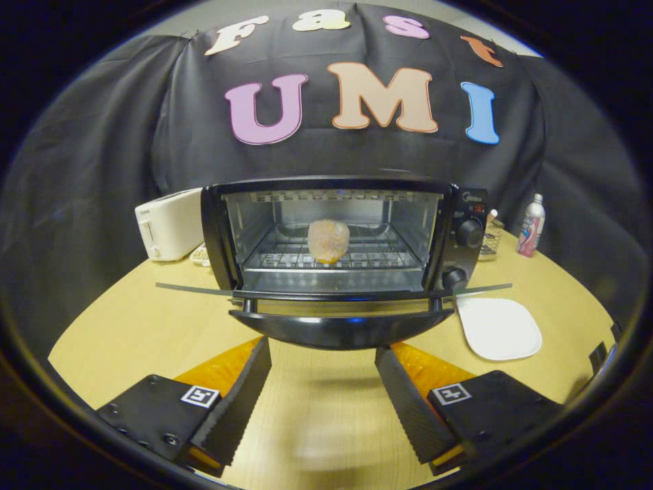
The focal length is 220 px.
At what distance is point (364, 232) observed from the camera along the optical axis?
1.452ft

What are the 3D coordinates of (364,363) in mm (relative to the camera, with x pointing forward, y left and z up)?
(206, -41, -145)

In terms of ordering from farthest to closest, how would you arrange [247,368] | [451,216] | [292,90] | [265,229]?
[292,90], [265,229], [451,216], [247,368]

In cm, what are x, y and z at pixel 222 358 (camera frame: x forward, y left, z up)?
(10.2, 6.0, -7.3)

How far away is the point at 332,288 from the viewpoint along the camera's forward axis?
289mm

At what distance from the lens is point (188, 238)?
467 mm

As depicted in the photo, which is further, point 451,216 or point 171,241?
point 171,241

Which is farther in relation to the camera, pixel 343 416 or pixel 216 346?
pixel 216 346

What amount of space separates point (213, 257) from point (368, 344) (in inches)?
8.38

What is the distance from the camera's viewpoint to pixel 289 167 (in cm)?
67.6

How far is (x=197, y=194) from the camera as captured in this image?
0.49 metres

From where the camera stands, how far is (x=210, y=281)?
1.214 ft

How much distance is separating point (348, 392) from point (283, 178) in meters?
0.25

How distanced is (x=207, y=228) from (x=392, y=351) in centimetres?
22.7

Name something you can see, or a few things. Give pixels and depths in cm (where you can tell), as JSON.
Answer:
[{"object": "small bottle", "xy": [530, 225]}, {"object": "white toaster", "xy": [167, 224], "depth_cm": 40.1}, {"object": "black toaster oven", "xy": [466, 204], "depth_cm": 21.1}, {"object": "wire rack", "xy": [295, 258]}, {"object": "white plate", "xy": [498, 329], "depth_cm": 22.0}, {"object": "wire basket", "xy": [489, 241]}]

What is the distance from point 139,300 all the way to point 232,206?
0.29 meters

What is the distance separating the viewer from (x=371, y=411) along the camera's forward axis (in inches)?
5.67

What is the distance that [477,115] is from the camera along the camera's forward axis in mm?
538
